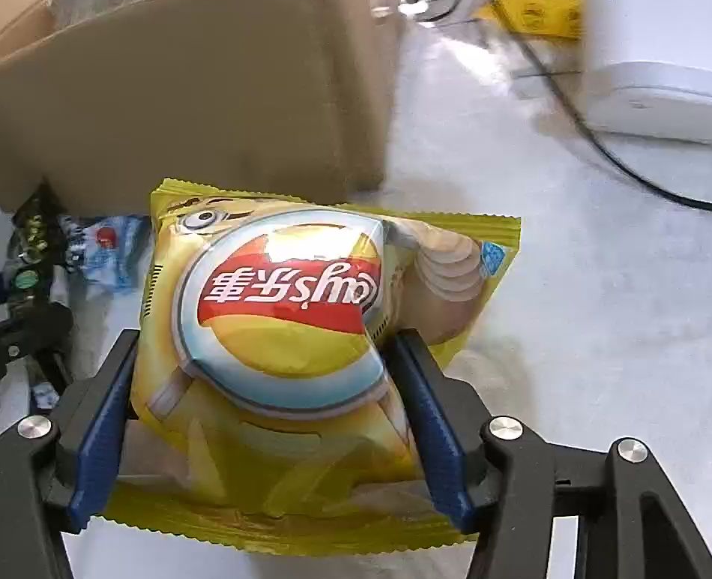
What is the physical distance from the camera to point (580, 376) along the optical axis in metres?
0.16

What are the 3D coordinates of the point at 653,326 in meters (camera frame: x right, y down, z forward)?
(0.120, 0.020, 0.158)

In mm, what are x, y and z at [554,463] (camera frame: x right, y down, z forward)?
(36, 32, 74)

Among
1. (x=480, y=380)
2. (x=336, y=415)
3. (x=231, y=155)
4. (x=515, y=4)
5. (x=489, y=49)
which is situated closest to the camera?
(x=336, y=415)

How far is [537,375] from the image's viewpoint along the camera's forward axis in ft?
0.54

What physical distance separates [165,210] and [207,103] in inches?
3.36

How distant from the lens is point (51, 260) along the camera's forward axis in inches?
8.34

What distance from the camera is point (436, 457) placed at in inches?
3.35

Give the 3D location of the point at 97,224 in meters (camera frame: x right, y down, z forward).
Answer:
(-0.146, -0.034, 0.231)

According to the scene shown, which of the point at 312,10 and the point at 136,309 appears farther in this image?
the point at 136,309

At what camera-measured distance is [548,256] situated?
0.19 m

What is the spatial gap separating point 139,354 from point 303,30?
124 mm

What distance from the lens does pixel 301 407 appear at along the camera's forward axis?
0.08 metres

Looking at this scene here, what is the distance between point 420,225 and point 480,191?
12.3 centimetres

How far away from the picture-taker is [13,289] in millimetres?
193

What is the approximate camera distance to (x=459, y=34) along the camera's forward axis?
11.91 inches

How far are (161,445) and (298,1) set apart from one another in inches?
5.71

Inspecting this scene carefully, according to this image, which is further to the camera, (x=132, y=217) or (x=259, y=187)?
(x=132, y=217)

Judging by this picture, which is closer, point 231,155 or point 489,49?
point 231,155

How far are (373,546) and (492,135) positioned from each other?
21.2 cm

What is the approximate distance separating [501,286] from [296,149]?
10.4cm

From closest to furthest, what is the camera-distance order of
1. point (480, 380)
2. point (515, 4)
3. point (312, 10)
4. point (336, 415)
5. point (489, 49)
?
point (336, 415)
point (312, 10)
point (480, 380)
point (515, 4)
point (489, 49)

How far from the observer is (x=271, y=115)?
0.17 metres
